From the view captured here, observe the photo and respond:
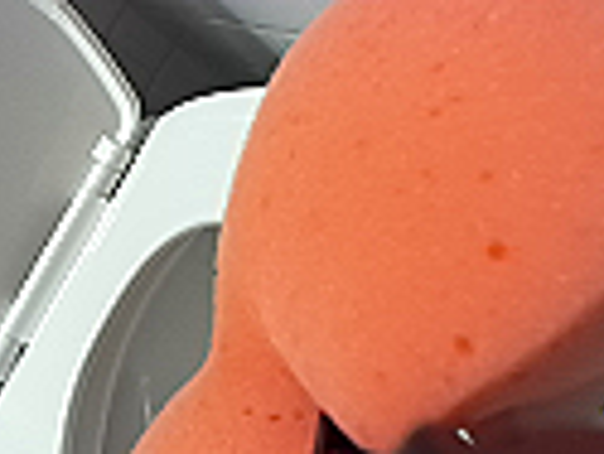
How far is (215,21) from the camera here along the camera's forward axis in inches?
15.79

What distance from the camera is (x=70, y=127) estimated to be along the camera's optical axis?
0.316 metres

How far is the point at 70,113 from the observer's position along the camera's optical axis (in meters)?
0.313

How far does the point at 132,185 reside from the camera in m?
0.315

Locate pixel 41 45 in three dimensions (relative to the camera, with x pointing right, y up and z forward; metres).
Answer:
(-0.182, 0.127, 0.290)

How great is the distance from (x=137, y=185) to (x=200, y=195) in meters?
0.066

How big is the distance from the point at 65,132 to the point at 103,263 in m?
0.104

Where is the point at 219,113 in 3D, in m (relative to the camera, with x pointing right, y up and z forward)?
(-0.056, 0.078, 0.289)

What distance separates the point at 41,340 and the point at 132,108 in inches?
7.55

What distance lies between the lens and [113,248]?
1.004ft

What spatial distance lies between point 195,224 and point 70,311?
128 millimetres

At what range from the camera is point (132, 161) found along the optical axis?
13.00 inches

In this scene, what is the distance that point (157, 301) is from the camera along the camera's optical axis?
0.319 meters

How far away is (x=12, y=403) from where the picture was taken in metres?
0.309

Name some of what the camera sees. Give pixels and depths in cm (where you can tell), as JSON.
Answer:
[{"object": "squeezed sponge", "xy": [466, 229]}, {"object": "open bowl", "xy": [157, 350], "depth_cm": 33.2}, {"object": "seat", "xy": [118, 301], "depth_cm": 30.2}]
